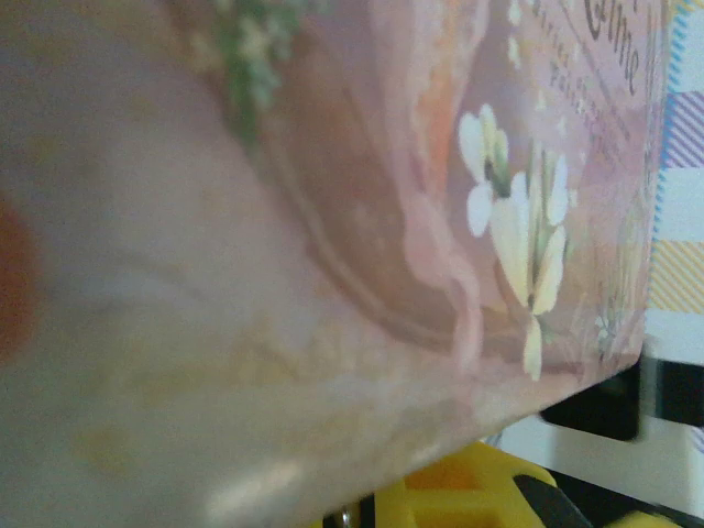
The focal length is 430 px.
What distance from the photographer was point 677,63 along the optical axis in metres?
0.506

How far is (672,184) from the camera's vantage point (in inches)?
20.47

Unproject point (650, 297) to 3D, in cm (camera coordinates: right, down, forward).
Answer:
(38.9, 4.1, 54.5)

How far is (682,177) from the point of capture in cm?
51.4

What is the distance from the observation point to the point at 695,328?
52.3 cm

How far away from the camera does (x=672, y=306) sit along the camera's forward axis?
21.01 inches

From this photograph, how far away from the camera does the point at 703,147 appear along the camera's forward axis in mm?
501

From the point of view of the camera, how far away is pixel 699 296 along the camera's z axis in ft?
1.699

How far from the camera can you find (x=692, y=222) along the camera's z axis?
51.3 cm

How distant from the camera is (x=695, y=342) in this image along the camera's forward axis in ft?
1.724

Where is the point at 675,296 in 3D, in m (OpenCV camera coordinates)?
(0.410, 0.038, 0.530)
